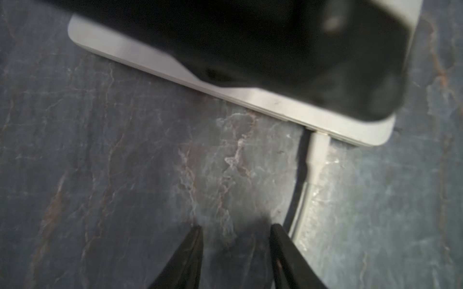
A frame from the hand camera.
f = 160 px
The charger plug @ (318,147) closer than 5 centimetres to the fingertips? Nope.
